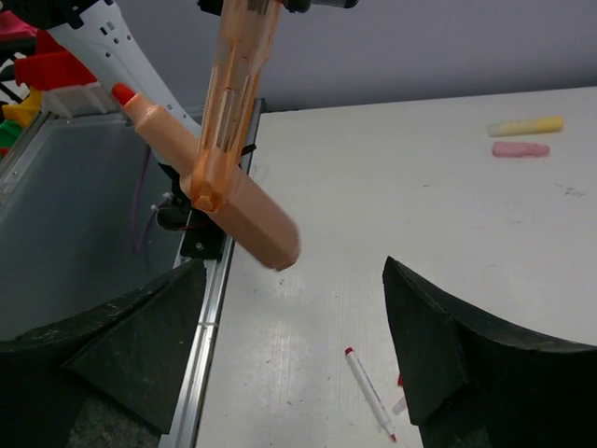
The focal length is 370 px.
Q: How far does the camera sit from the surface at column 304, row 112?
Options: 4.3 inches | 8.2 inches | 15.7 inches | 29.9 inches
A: 29.9 inches
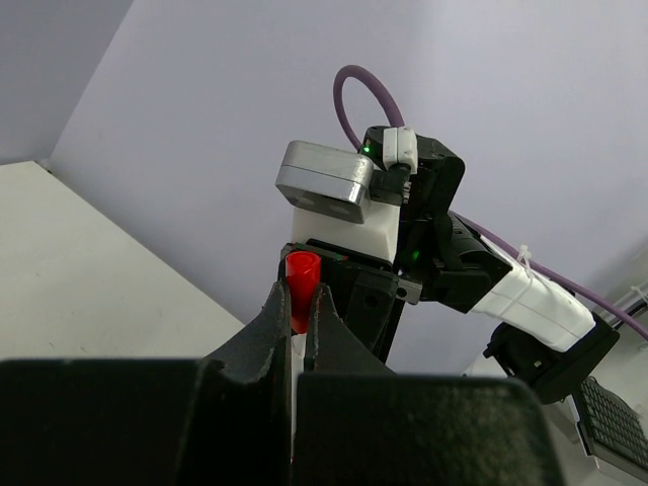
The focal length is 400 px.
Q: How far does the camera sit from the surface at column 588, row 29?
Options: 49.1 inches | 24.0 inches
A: 24.0 inches
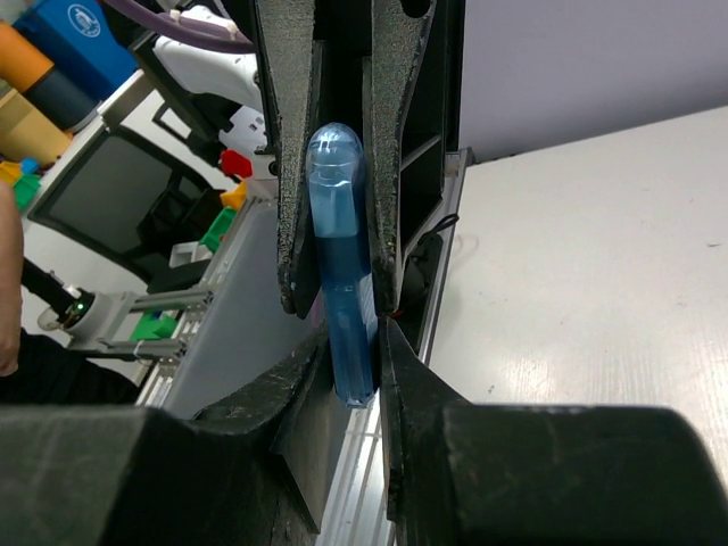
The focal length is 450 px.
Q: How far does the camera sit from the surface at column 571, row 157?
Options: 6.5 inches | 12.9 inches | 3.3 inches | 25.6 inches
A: 25.6 inches
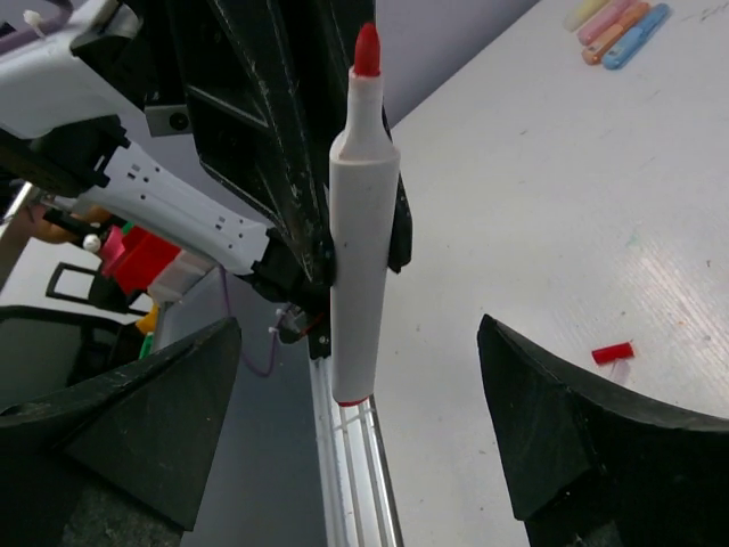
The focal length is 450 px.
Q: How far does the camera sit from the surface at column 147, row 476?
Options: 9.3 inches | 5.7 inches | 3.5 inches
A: 3.5 inches
